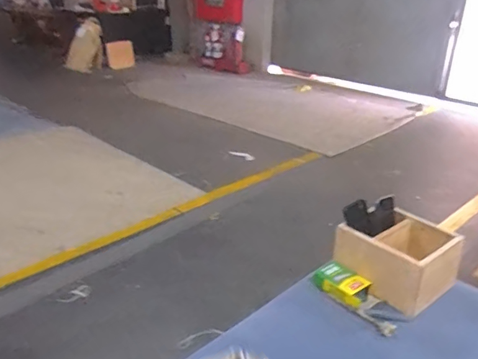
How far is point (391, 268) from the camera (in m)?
1.042
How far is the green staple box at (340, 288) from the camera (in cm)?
106.8
